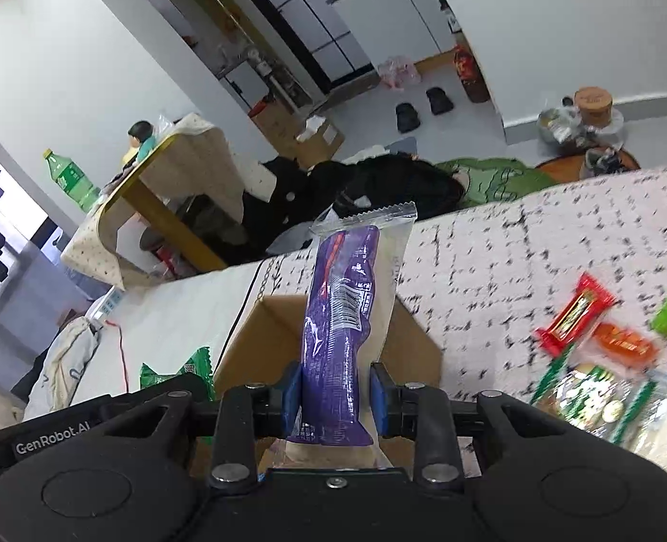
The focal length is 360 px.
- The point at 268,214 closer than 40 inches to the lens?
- No
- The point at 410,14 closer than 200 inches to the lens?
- Yes
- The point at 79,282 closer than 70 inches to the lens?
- No
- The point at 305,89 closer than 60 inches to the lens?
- No
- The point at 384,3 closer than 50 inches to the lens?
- No
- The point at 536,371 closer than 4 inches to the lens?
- No
